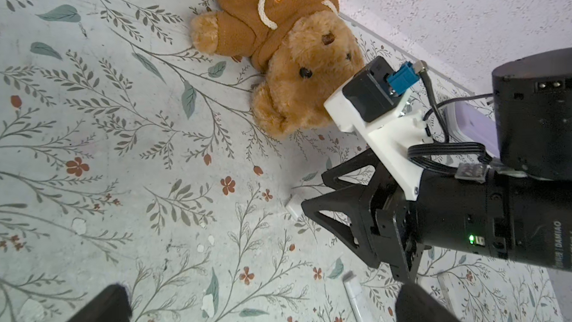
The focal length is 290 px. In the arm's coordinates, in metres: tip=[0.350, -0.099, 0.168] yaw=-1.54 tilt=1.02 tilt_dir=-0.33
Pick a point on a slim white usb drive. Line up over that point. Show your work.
Slim white usb drive: at (359, 308)
Going straight down, the gripper lands at: (163, 290)
Gap right in the picture ≈ 0.202 m
Gap up in the picture ≈ -0.018 m
Picture right, in the arm's axes = (cos(yaw), sin(yaw)) = (cos(-1.54), sin(-1.54)) = (0.031, -1.000)
Picture up, in the arm's axes = (-sin(yaw), cos(yaw)) = (1.000, 0.031)
Move = gap right × picture right + gap up × picture up = 0.202 × (0.031, -1.000) + (-0.018) × (1.000, 0.031) = (-0.012, -0.203) m
New position = tip + move = (0.350, -0.099) + (-0.012, -0.203) = (0.338, -0.302) m
Length of the move = √((-0.012)² + (-0.203)²) = 0.203 m
Already lined up (within 0.02 m)? 0.203 ≥ 0.02, so no
